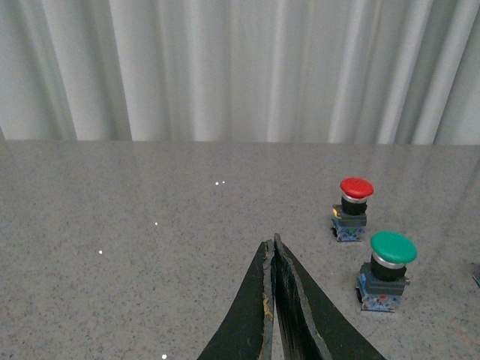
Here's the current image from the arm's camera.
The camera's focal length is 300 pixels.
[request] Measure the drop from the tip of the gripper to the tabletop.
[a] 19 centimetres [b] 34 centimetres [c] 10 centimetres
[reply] a
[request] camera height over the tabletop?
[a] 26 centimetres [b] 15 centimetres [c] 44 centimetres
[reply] a
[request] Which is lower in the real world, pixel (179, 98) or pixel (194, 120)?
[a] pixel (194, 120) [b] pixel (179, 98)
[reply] a
